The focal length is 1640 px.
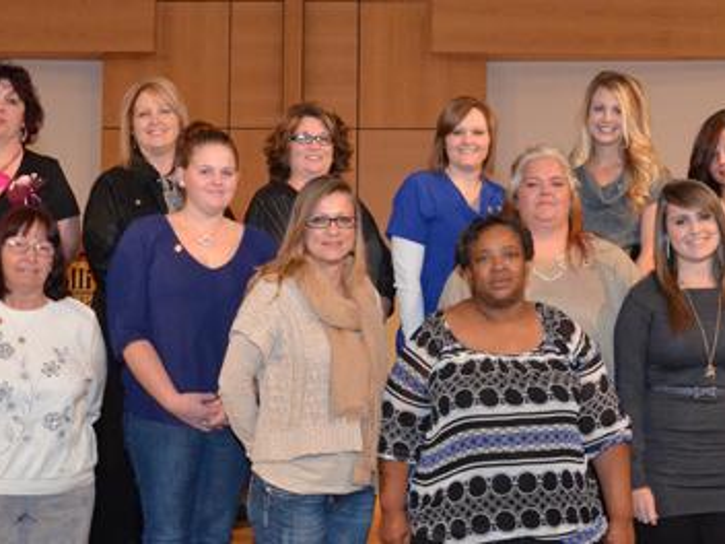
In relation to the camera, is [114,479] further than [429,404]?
Yes

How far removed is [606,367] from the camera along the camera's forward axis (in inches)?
156

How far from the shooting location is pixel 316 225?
12.8 ft

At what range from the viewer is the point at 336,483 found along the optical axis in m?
3.82

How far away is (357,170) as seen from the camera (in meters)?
11.0

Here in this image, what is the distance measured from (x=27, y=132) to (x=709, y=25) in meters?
7.17

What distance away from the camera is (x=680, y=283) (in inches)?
150

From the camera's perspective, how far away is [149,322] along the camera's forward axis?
4.06 m

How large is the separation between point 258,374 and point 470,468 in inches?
24.6

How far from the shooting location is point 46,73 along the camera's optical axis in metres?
11.6

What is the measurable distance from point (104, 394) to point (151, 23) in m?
6.94

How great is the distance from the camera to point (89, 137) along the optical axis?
11.7 meters

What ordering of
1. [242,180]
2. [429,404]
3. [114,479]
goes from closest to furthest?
[429,404] → [114,479] → [242,180]

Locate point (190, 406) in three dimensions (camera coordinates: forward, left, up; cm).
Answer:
(397, 41, -33)

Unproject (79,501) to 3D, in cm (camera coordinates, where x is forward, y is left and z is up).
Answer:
(398, 68, -55)

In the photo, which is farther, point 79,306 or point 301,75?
point 301,75

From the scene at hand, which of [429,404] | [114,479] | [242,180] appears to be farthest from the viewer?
[242,180]

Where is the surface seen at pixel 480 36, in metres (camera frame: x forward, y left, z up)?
(10.87, -0.79, 1.57)

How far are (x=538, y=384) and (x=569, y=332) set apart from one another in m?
0.18

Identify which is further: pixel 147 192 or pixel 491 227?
pixel 147 192

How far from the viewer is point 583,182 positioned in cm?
465

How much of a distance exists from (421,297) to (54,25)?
282 inches

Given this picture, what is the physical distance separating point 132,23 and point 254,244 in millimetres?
7092
